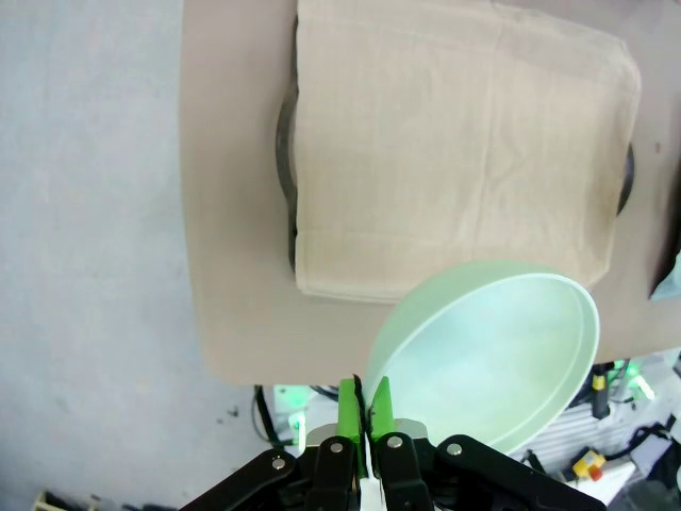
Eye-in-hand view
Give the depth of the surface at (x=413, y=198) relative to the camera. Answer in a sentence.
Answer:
Measured from the camera, the surface at (x=413, y=198) is 40.7 cm away.
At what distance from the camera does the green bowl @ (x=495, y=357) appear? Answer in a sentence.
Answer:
The green bowl @ (x=495, y=357) is at a depth of 17.3 cm.
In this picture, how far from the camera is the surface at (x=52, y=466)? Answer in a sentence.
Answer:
Along the camera's viewing axis, the surface at (x=52, y=466) is 153.2 cm out.
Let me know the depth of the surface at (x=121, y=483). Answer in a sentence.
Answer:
The distance between the lens and the surface at (x=121, y=483) is 162.9 cm.
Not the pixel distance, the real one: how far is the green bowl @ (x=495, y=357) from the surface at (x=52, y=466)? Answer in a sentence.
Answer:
The green bowl @ (x=495, y=357) and the surface at (x=52, y=466) sit about 241.3 cm from each other.
